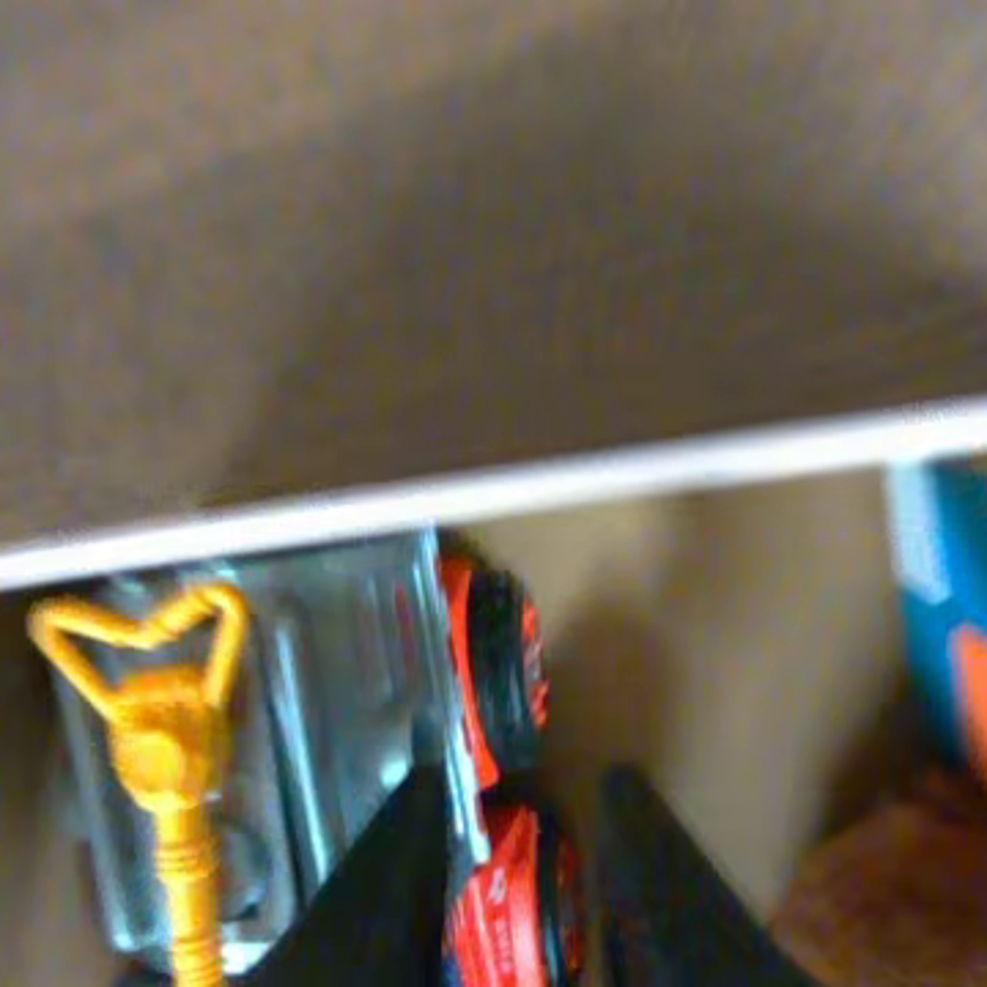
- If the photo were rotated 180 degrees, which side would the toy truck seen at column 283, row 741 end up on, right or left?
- right
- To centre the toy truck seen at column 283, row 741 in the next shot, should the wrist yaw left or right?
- left
